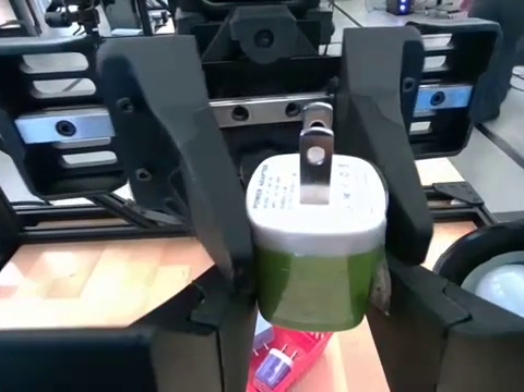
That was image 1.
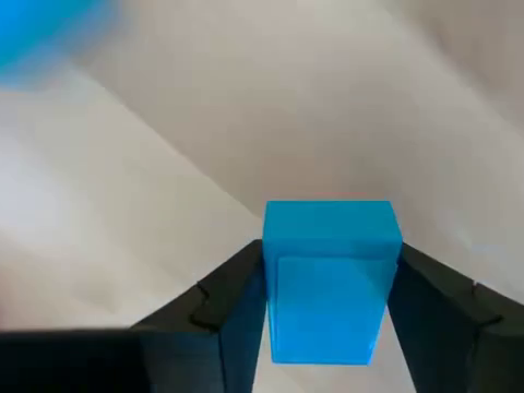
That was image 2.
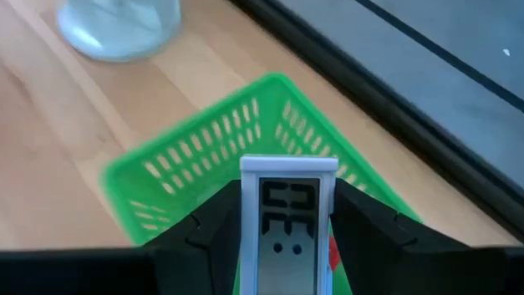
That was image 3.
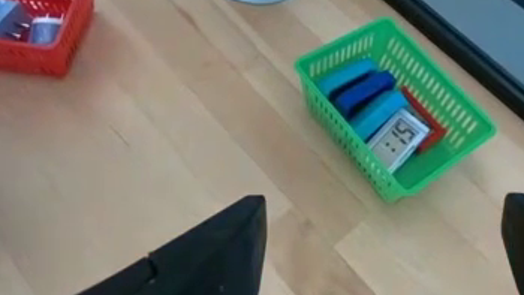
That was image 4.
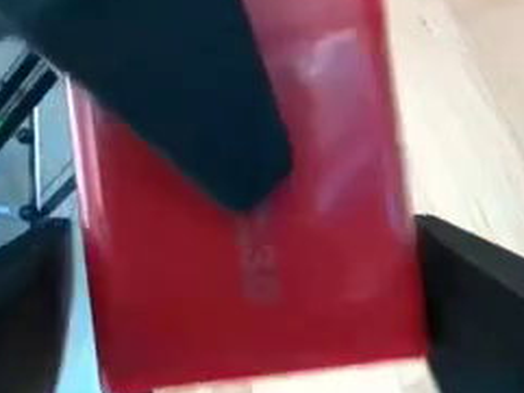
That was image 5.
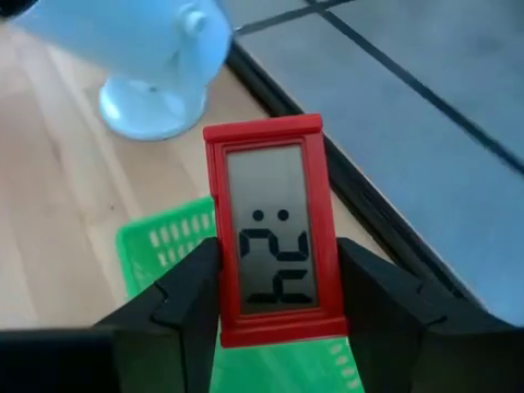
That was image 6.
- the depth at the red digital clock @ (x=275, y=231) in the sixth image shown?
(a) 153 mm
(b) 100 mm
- b
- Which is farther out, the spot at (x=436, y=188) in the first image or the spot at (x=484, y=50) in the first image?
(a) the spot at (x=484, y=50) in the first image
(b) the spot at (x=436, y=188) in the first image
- b
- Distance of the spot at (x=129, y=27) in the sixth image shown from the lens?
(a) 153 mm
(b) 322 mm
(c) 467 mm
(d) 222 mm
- d
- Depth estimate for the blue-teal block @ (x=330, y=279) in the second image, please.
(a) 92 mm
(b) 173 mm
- a
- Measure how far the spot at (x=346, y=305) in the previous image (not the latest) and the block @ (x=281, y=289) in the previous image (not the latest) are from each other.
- 9 mm.
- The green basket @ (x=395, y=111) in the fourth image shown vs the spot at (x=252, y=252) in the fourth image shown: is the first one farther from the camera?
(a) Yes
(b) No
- a
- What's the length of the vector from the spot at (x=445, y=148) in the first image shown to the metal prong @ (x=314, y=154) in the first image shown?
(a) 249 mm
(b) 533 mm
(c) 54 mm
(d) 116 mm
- d
